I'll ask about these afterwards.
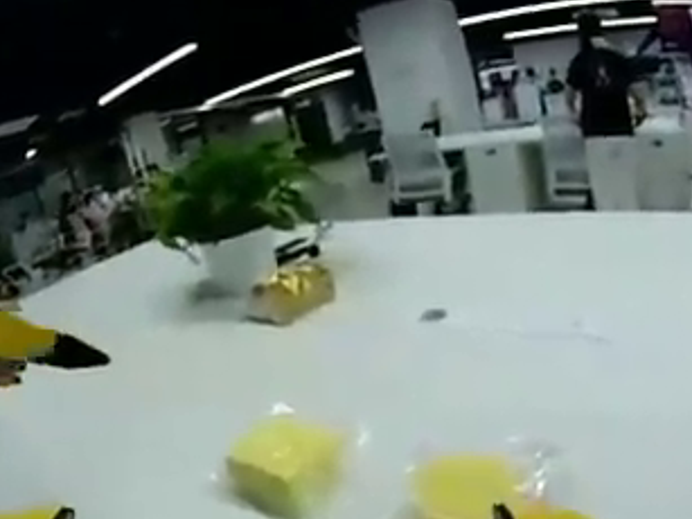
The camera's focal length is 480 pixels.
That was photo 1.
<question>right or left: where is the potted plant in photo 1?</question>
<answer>left</answer>
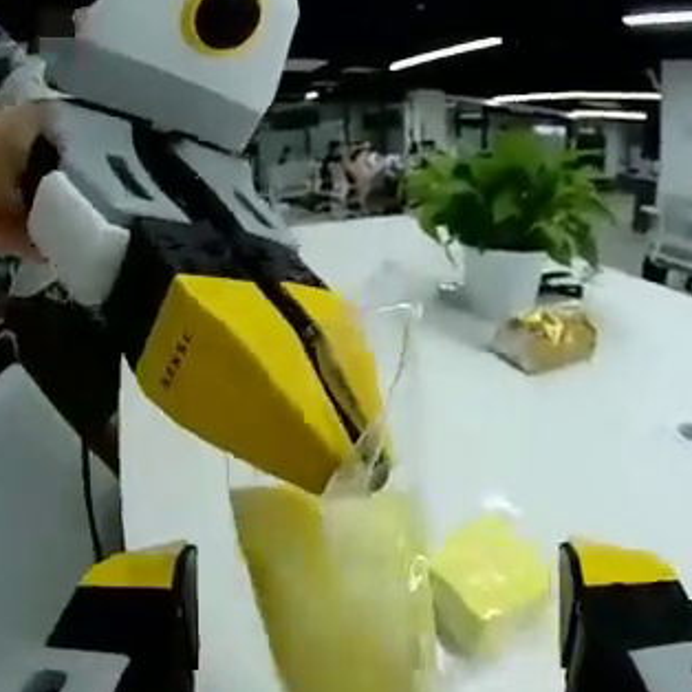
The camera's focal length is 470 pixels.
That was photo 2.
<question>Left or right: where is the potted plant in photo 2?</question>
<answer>right</answer>
